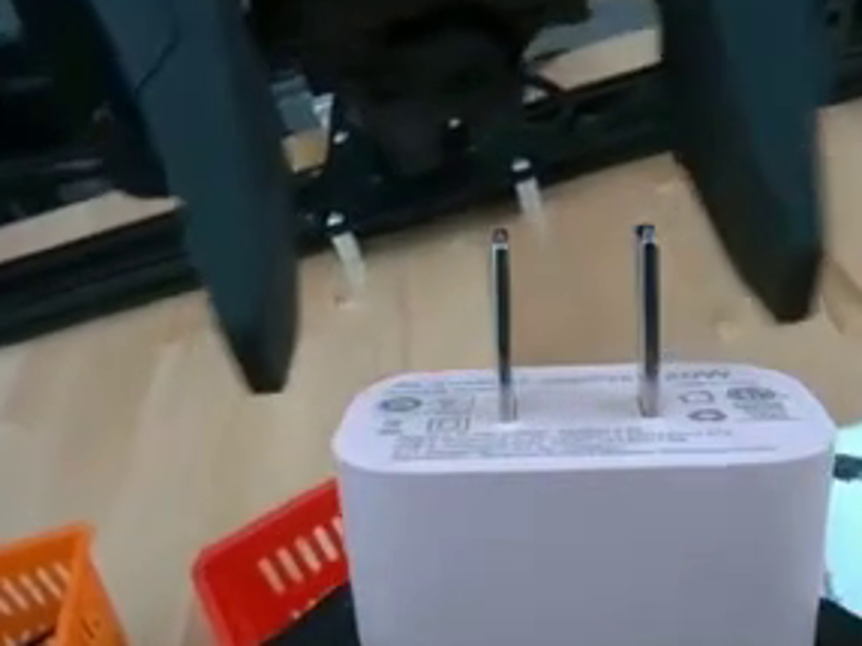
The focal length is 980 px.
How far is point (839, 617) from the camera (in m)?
0.093
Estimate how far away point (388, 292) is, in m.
0.523
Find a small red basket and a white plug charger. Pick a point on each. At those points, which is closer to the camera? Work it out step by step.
Small red basket: pixel (268, 569), depth ≈ 33.2 cm
White plug charger: pixel (590, 533), depth ≈ 8.0 cm
Depths: 8.0 < 33.2
Closer to the camera: white plug charger
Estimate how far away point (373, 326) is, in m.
0.504
